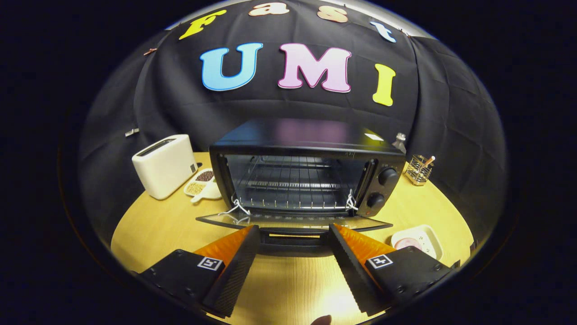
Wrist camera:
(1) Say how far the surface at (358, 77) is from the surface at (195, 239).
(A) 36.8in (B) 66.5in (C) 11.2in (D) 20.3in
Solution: (A) 36.8in
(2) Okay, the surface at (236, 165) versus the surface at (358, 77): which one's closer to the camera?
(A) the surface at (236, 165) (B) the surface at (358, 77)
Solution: (A) the surface at (236, 165)
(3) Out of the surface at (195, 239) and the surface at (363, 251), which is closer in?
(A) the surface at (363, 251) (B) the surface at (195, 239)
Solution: (A) the surface at (363, 251)
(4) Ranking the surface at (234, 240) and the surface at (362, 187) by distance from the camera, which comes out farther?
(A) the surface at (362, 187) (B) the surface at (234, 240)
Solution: (A) the surface at (362, 187)
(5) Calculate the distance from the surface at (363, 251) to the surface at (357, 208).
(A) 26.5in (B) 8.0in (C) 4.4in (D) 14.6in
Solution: (B) 8.0in
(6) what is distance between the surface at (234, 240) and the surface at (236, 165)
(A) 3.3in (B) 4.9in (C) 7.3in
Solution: (C) 7.3in
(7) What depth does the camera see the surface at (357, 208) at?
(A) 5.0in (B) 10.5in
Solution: (B) 10.5in
